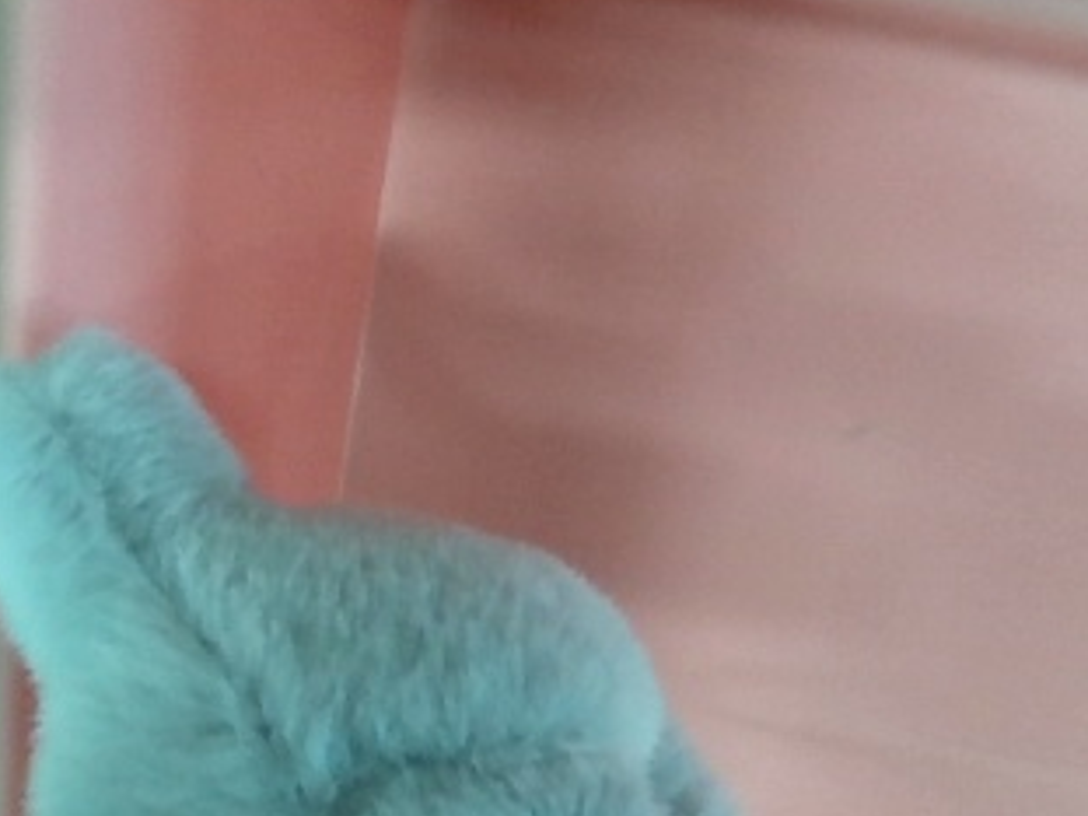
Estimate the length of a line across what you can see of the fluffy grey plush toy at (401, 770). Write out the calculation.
True size ≈ 6.1 cm
Opposite edges: (33, 802), (689, 746)
Size in pixels = √((689 − 33)² + (802 − 746)²) = 658 px
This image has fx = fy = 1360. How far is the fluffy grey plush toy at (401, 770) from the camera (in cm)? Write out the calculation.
Distance = focal length × true size ÷ size in pixels = 1360 × 6.1 ÷ 658 = 12.6 cm
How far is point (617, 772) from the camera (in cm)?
12.1
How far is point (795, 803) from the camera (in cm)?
25.8
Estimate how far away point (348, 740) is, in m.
0.117
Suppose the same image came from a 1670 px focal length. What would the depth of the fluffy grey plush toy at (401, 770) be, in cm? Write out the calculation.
Distance = focal length × true size ÷ size in pixels = 1670 × 6.1 ÷ 658 = 15.5 cm
